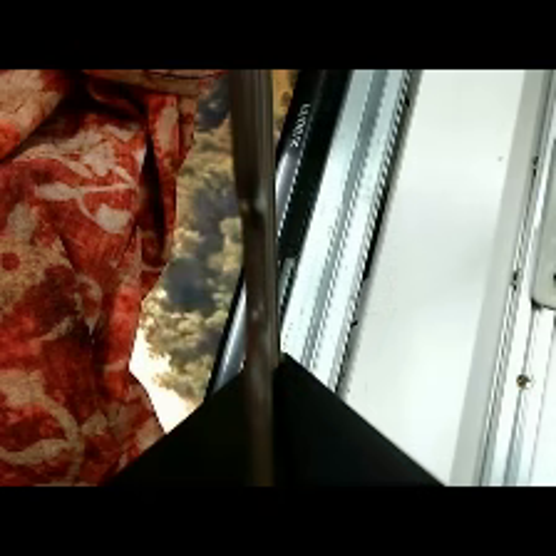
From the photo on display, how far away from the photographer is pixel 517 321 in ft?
1.04

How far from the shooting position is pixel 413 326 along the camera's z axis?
324 mm

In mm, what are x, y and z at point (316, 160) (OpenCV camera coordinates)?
(34, -76, 357)

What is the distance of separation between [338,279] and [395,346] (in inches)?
1.96

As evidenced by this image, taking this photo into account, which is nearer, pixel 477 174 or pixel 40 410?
pixel 40 410

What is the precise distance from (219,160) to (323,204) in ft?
0.22

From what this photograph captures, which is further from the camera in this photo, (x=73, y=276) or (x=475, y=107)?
(x=475, y=107)

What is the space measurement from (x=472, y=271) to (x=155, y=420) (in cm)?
19.0

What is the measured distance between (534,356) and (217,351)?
16.7 centimetres

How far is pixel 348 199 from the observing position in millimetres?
352

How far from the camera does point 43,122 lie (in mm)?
308

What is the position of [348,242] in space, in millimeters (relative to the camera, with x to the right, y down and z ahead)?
(52, -26, 345)

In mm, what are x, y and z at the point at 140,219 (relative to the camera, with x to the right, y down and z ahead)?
(-63, -36, 315)

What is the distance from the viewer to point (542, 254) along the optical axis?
12.52 inches

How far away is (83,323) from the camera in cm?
26.0

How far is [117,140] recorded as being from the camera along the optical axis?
1.009ft

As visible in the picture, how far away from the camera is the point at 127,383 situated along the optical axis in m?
0.28

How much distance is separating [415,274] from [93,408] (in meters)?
0.18

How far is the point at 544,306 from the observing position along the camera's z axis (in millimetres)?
313

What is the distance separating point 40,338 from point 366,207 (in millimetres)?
197
